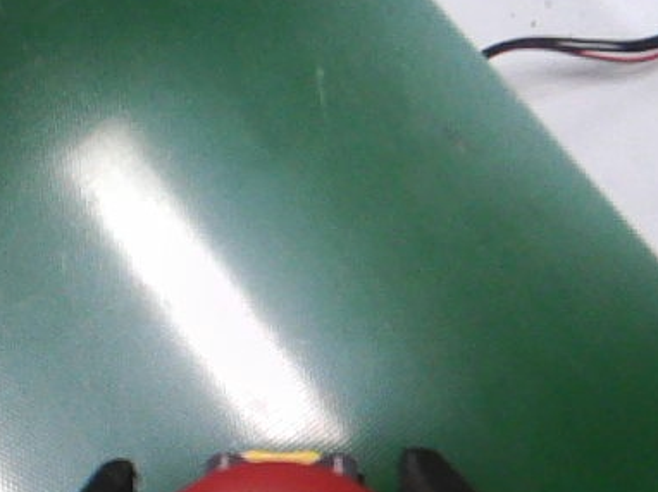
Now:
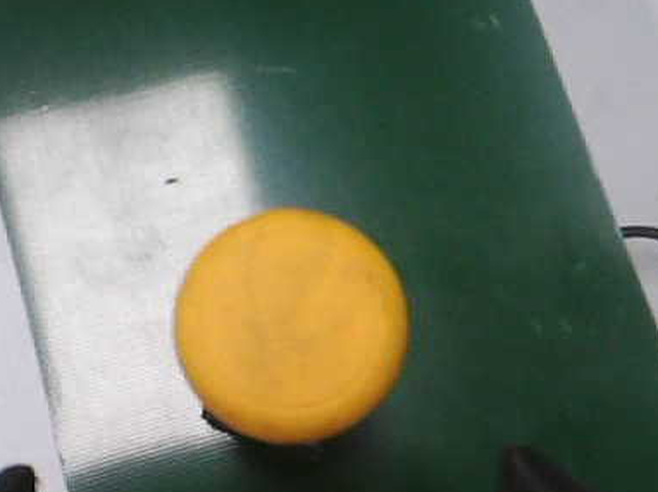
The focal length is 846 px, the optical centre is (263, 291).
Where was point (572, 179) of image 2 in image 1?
[397, 2]
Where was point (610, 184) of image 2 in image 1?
[460, 19]
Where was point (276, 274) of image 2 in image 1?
moved
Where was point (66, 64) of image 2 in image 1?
out of view
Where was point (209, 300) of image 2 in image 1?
moved
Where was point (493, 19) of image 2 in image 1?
out of view
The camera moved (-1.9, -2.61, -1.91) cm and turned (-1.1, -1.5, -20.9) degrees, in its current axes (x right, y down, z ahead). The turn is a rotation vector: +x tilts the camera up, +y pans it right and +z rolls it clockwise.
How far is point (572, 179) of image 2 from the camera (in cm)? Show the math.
Match in image 1: (397, 2)
Lens distortion: small
Without the rotation = (397, 2) rotated by (1.1, 1.5, 20.9) degrees = (519, 54)
Shift in y = 54 − 179 = -125 px
Pixels from centre = 54 − 291 = -237 px
Depth = (focal length × move down − pixels from centre × move ahead) ÷ shift = (846 × (-2.61) − (-237) × (-1.91)) ÷ (-125) = (-2208.06 − 452.67) ÷ (-125) = -2660.73 ÷ (-125) = 21.3 cm
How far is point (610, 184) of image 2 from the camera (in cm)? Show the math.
Match in image 1: (460, 19)
Lens distortion: small
Without the rotation = (460, 19) rotated by (1.1, 1.5, 20.9) degrees = (573, 93)
Shift in y = 93 − 184 = -91 px
Pixels from centre = 93 − 291 = -198 px
Depth = (focal length × move down − pixels from centre × move ahead) ÷ shift = (846 × (-2.61) − (-198) × (-1.91)) ÷ (-91) = (-2208.06 − 378.18) ÷ (-91) = -2586.24 ÷ (-91) = 28.4 cm
